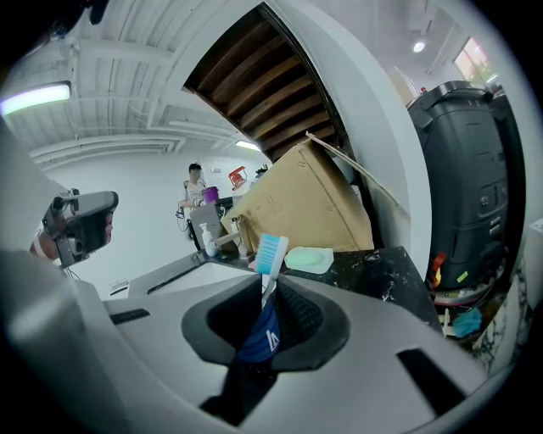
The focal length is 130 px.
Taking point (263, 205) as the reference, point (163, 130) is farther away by 1077 millimeters.
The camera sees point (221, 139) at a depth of 2548 millimeters.
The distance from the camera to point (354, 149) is 1587 millimeters.
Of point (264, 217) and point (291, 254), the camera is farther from point (264, 217).
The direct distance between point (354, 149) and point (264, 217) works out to 1962 millimeters.
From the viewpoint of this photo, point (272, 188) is 358 millimeters away.
